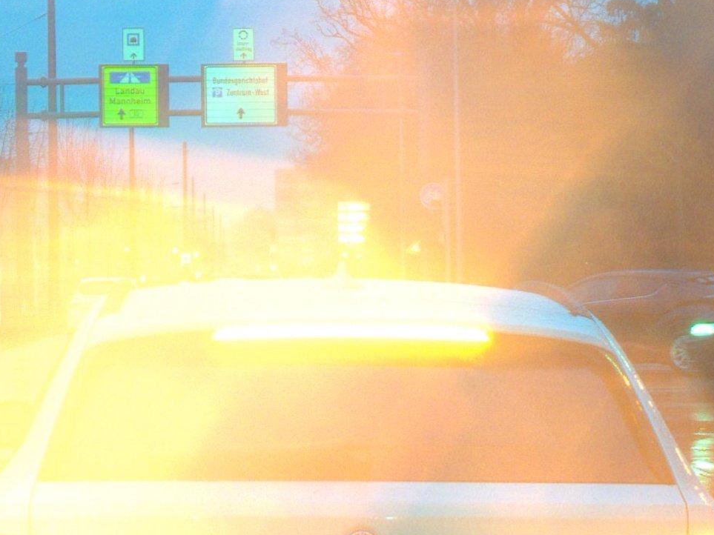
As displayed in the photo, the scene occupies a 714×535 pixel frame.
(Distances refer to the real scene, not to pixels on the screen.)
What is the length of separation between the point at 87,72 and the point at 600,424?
64866 millimetres

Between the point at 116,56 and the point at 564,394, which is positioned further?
the point at 116,56

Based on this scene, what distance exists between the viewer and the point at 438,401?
16.2 ft

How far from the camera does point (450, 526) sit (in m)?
4.90

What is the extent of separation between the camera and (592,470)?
495cm

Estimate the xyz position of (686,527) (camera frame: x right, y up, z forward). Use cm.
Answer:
(64, -50, 494)

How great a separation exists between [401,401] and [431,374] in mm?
80

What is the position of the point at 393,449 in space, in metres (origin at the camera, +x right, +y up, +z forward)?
(0.07, -0.35, 4.91)

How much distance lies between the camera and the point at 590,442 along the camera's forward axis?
4920 millimetres

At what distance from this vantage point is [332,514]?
4885 millimetres

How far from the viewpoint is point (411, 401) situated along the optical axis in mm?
4914

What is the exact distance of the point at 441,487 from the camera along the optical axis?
16.0 feet

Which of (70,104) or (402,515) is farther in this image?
(70,104)

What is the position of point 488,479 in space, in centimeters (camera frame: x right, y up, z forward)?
(25, -41, 491)

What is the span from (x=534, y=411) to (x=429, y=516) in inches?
11.4

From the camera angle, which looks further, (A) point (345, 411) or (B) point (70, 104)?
(B) point (70, 104)

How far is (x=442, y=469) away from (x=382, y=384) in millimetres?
204

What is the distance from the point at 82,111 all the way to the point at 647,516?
64857mm

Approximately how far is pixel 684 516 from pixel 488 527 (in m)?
0.40

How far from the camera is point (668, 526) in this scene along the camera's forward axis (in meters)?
4.94

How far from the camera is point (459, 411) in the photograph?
16.2 ft
